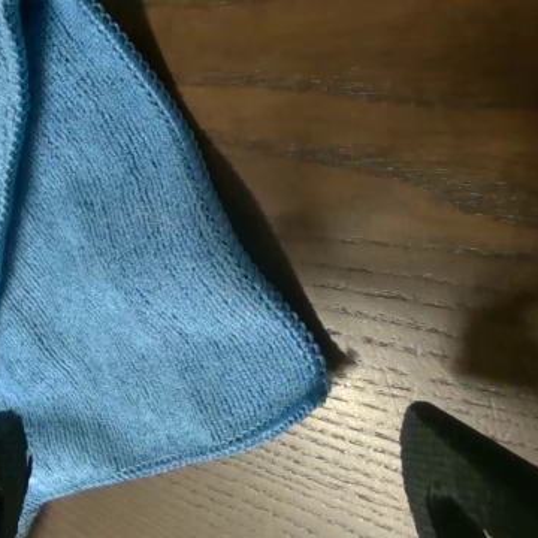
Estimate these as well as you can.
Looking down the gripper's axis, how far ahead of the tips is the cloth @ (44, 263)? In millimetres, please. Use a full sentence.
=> Projected onto the approach axis, the distance from the fingertips to the cloth @ (44, 263) comes to 77 millimetres.
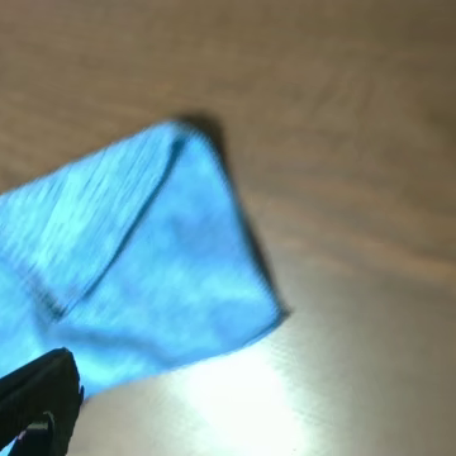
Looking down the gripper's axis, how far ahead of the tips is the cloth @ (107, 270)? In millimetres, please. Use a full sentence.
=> Projected onto the approach axis, the distance from the fingertips to the cloth @ (107, 270) comes to 161 millimetres.
